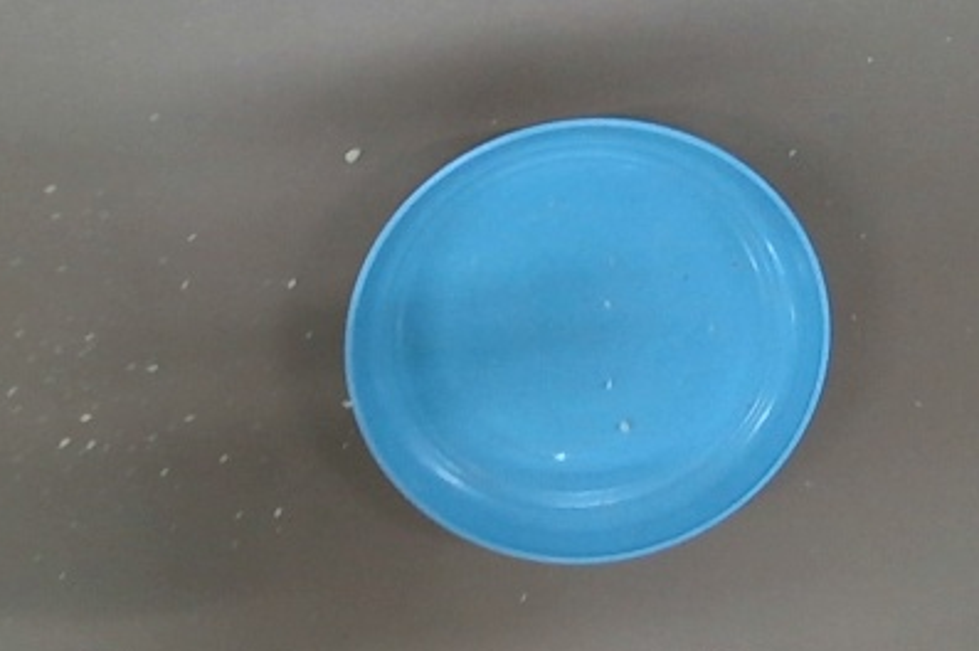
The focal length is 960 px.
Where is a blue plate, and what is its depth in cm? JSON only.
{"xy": [590, 309], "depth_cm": 40.6}
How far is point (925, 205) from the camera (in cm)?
39.8
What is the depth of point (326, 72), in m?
0.374
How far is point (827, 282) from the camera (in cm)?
41.0
